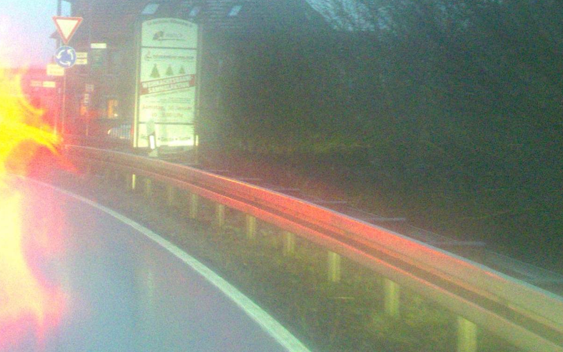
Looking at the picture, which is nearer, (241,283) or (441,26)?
(241,283)

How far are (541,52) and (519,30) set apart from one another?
0.31 meters

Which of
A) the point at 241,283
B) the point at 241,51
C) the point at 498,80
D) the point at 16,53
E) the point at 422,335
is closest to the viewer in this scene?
the point at 422,335

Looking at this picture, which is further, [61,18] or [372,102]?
[61,18]

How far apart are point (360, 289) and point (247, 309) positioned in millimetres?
1171

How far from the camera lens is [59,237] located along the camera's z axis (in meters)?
44.2

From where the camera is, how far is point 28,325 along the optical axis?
42259mm

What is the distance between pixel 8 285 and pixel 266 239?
2610 centimetres

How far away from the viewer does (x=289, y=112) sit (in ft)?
78.5

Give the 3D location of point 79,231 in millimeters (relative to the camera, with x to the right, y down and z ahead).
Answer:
(-5377, 1470, 42575)

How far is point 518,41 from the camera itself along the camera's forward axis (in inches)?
565

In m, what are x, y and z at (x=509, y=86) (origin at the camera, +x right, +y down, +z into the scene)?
(2.18, -0.85, 15.26)

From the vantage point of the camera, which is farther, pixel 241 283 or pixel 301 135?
pixel 301 135

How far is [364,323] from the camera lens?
11533 millimetres

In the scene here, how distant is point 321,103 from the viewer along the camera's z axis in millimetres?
23535

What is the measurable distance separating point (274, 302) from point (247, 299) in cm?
33

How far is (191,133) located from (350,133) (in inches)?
218

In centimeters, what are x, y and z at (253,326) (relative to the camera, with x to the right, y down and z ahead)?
(-20, 109, 1164)

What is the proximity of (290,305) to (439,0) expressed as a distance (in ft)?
13.6

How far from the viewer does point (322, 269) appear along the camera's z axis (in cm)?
1470

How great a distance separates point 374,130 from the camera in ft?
74.9

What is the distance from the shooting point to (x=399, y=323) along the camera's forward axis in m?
11.1

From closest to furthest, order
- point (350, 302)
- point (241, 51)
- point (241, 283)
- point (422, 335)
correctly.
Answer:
point (422, 335), point (350, 302), point (241, 283), point (241, 51)
